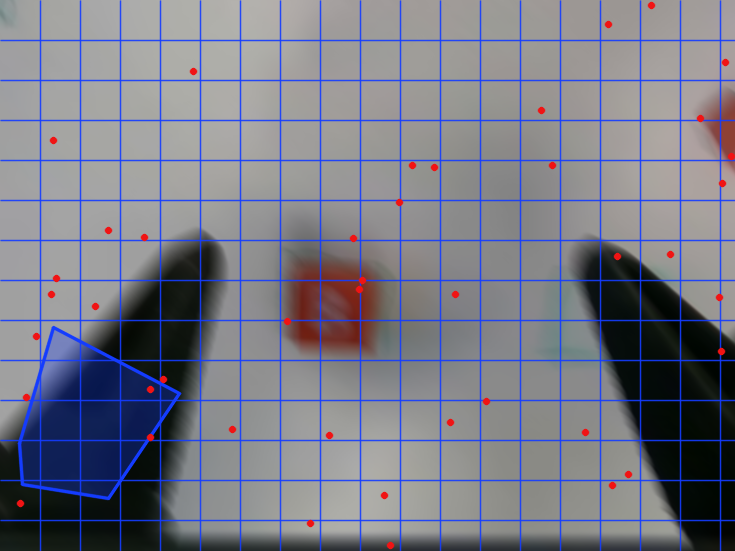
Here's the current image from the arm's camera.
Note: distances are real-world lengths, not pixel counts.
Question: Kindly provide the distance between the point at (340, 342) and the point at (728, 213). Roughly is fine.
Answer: 160 millimetres

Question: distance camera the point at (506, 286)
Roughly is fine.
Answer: 201 millimetres

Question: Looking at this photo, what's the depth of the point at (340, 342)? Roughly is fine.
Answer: 190 millimetres

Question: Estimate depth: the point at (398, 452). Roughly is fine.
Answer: 226 millimetres

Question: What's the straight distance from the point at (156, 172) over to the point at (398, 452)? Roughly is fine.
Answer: 157 millimetres

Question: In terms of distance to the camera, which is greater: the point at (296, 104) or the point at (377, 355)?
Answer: the point at (377, 355)

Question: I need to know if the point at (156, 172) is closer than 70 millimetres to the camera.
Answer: nope

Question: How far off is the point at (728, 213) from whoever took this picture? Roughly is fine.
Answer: 195 millimetres

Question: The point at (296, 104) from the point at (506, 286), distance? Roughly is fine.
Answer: 107 millimetres

